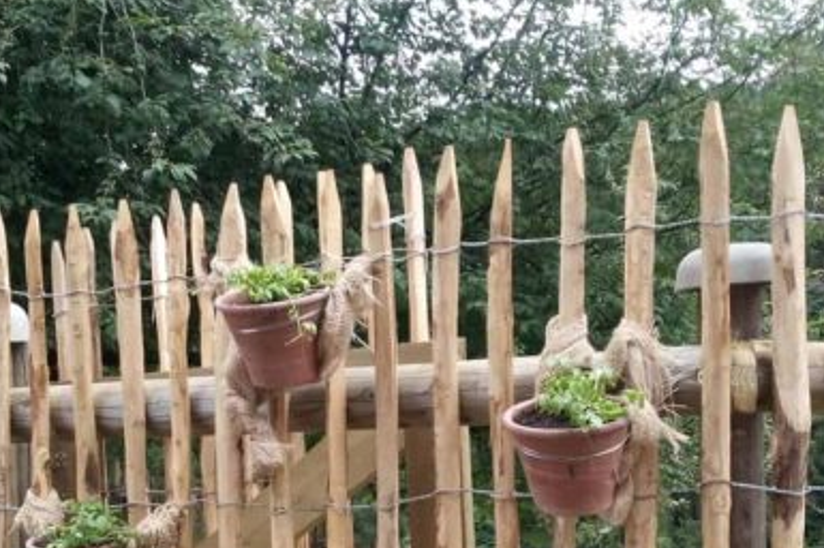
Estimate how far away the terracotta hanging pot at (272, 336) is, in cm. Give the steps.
Endpoints: (217, 308), (326, 308)
Actual size ~ 31.4 cm
Size in pixels = 326 - 217 = 109 px
Focal length ~ 1480 px
Depth = focal length * actual size / size in pixels = 1480 * 31.4 / 109 = 426.3 cm
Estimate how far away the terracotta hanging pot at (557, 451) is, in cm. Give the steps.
Endpoints: (500, 424), (629, 424)
Actual size ~ 32.9 cm
Size in pixels = 629 - 500 = 129 px
Depth = focal length * actual size / size in pixels = 1480 * 32.9 / 129 = 377.5 cm
